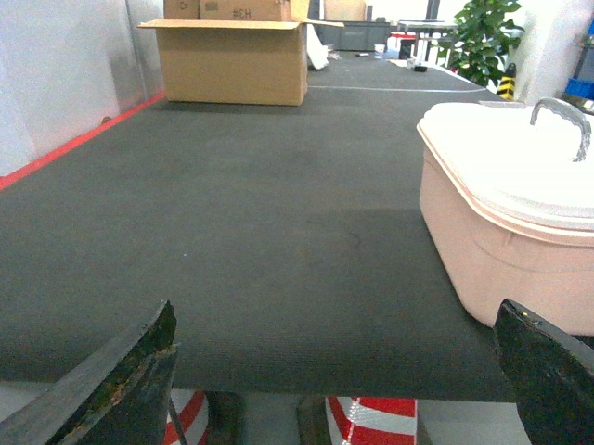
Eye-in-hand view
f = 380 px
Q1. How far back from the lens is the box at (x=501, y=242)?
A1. 0.315 m

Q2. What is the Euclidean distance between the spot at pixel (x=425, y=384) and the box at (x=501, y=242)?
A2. 0.163 m

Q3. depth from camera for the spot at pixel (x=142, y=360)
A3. 0.081 m

